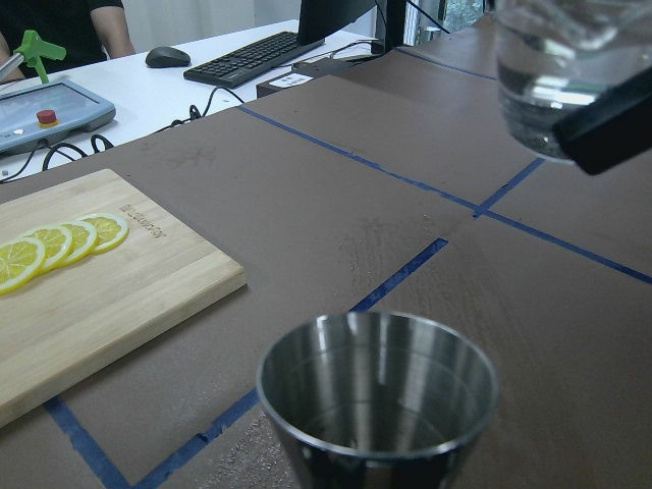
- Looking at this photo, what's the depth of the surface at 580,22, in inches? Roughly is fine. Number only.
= 3
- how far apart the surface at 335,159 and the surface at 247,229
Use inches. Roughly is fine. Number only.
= 7
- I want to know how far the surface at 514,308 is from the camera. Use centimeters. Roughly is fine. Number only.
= 37
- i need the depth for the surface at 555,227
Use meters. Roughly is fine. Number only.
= 0.46
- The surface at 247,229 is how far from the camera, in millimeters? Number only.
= 452
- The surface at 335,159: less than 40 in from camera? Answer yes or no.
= Yes.
